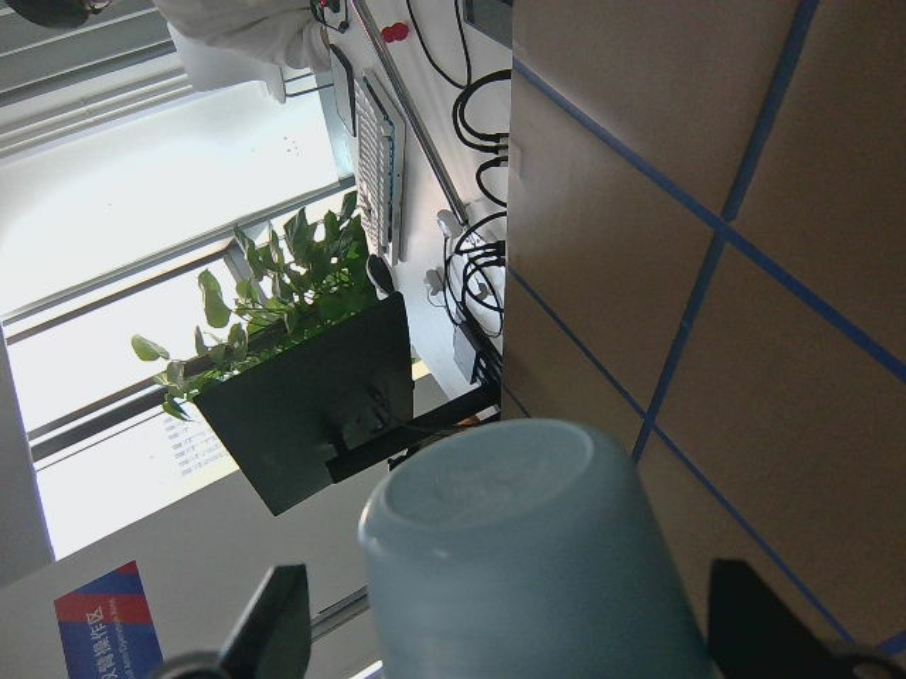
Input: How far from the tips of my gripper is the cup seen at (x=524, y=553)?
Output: ~1.8 in
